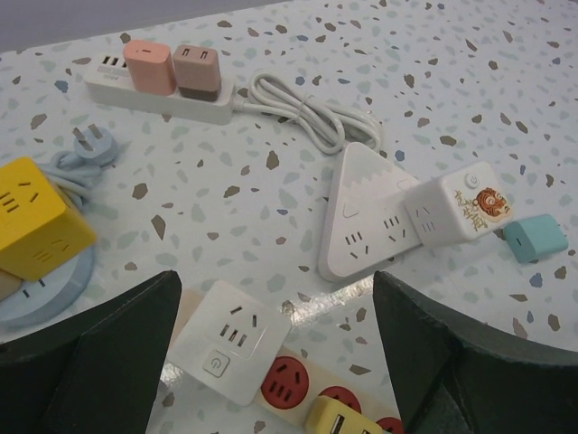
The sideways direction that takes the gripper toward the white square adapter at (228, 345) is left.
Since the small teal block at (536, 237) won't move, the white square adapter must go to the right in the image to meet it.
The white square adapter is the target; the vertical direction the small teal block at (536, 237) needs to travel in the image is down.
